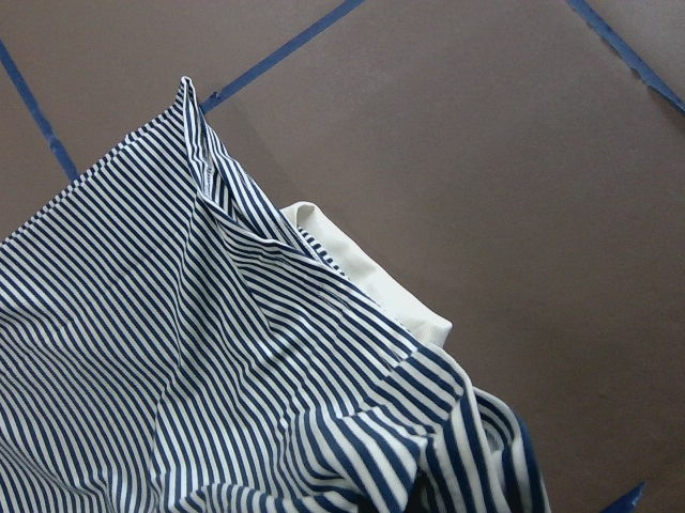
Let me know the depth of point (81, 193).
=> About 38.1 cm.
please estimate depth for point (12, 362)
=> About 37.2 cm.
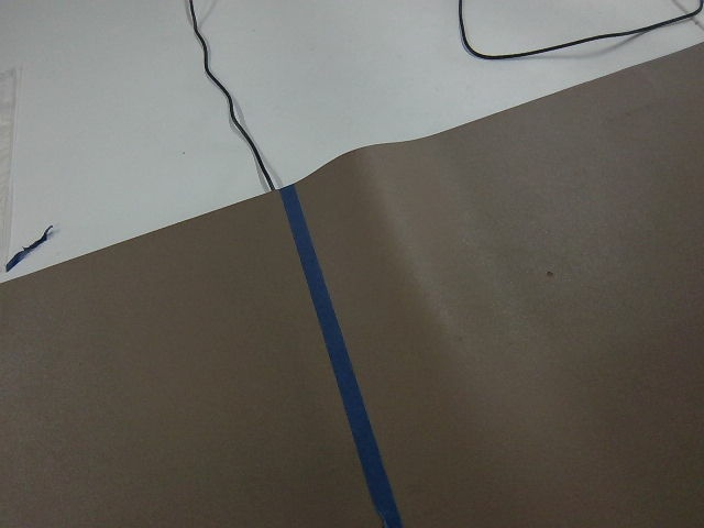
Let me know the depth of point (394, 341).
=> About 27.0 cm.
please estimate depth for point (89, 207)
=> About 49.0 cm.
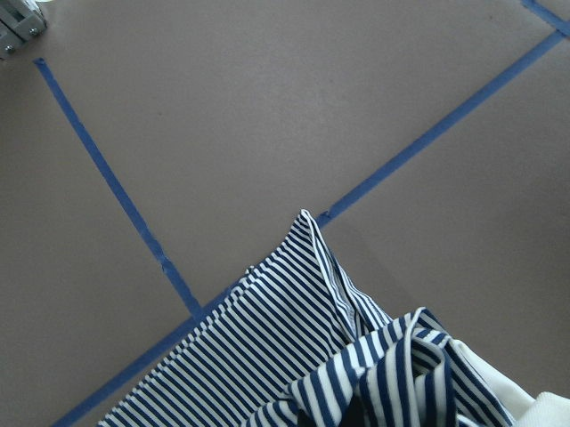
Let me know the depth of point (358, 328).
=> About 29.5 cm.
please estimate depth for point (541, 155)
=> About 32.2 cm.
